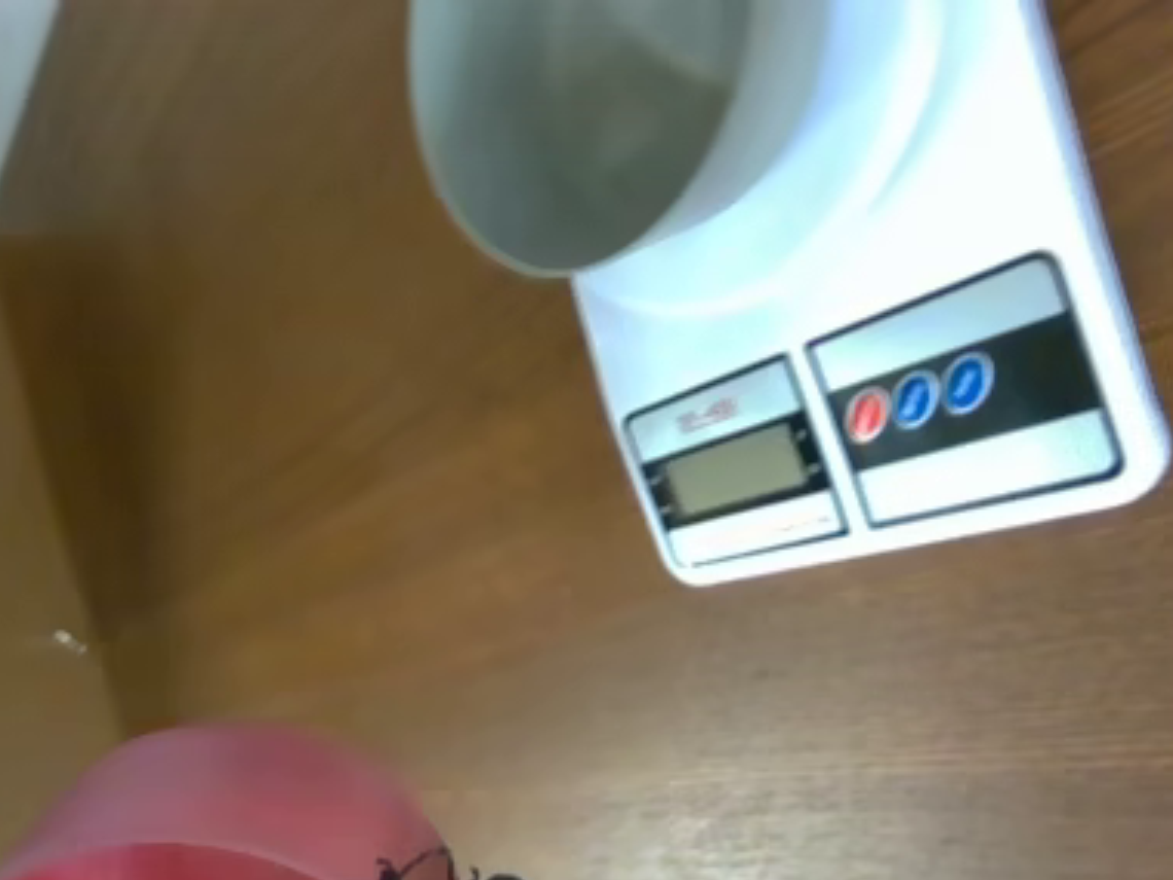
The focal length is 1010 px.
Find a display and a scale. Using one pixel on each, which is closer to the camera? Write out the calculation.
Display: pixel (742, 467), depth: about 31.1 cm
Scale: pixel (875, 381), depth: about 26.9 cm
Depths: 26.9 < 31.1
Answer: scale
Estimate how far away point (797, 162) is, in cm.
25.3
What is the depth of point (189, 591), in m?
0.749
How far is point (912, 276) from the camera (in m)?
0.253
